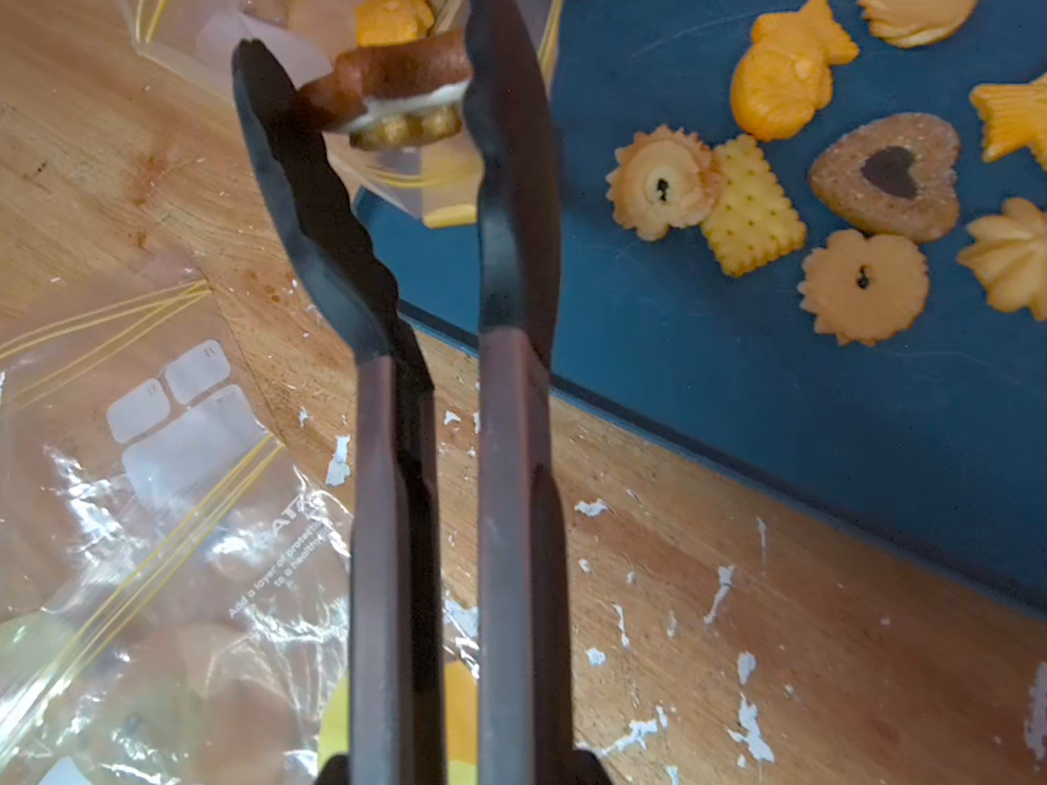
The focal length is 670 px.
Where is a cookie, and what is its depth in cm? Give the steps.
Location: (883, 180)
Opposite edges: (884, 118), (884, 232)
Apparent size = 232 − 118 = 114 px
Real size ≈ 4.4 cm
Distance = focal length × real size / apparent size = 670 × 4.4 / 114 = 25.9 cm
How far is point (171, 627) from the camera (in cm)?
25.0
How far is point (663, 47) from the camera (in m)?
0.287
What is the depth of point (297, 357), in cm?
28.5
